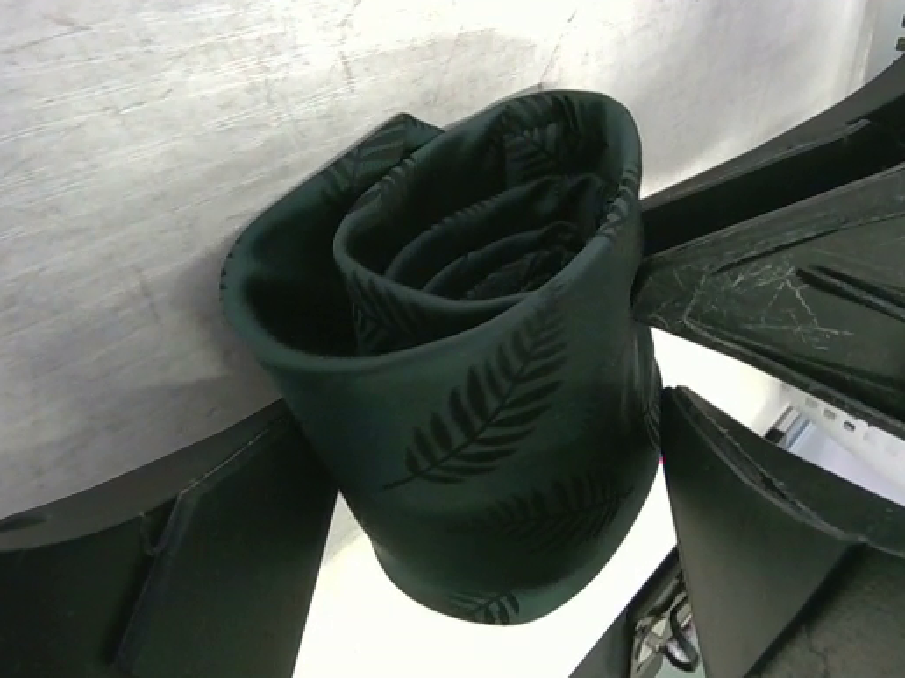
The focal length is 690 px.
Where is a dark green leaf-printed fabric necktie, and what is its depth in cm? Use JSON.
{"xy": [430, 300], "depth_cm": 10.9}
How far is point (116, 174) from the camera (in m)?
0.103
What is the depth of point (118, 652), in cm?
6.7
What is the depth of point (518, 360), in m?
0.104
